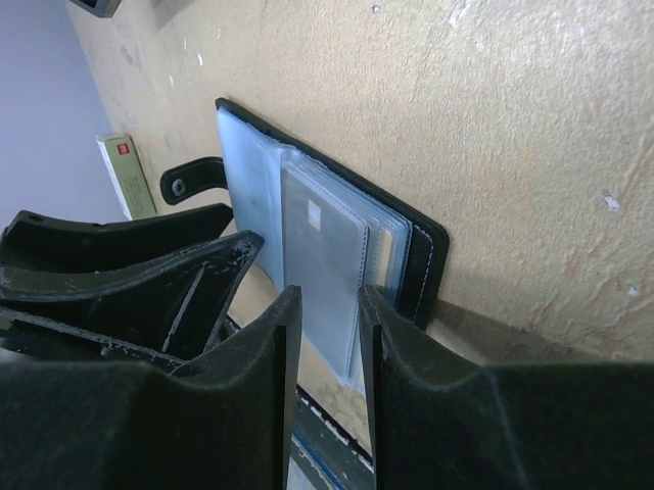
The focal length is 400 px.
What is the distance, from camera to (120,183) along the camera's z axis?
1.687 ft

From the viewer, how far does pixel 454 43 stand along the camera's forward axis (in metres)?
0.10

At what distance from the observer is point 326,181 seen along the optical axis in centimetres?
15.2

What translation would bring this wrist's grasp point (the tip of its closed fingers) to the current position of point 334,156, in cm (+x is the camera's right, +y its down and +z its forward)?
(0.1, -5.2, 0.5)

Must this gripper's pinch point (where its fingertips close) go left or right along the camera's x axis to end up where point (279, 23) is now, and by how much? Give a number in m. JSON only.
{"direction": "left", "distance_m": 0.020}

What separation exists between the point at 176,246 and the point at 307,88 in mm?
152

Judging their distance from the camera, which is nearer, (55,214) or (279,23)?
(279,23)

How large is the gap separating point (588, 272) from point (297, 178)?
10.7cm

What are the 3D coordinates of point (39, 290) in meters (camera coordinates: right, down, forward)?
(-0.123, 0.017, 0.166)

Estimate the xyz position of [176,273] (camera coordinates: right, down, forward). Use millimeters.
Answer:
(-80, 11, 203)

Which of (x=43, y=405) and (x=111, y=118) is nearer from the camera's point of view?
(x=43, y=405)

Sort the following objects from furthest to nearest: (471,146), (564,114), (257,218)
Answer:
(257,218) → (471,146) → (564,114)

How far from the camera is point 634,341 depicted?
87 millimetres

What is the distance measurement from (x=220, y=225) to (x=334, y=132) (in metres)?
0.14

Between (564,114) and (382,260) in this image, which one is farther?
(382,260)

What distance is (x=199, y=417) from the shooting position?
0.05 m

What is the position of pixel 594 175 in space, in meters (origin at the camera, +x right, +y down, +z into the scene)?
(0.053, -0.015, 0.081)

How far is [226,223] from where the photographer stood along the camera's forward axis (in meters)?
0.27

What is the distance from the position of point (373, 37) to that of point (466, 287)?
3.12 inches

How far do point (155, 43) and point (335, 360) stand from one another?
258 millimetres

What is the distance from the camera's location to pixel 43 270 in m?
0.21

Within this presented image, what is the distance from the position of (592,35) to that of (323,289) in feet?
0.42

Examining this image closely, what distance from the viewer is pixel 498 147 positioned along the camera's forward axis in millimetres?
97

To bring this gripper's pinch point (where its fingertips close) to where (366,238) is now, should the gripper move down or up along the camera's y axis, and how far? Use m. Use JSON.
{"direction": "up", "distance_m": 0.020}

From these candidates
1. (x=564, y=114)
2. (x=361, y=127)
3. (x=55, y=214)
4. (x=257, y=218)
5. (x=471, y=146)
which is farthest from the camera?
(x=55, y=214)

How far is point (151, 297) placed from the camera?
19.9 cm

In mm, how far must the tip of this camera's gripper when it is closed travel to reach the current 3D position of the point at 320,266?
25
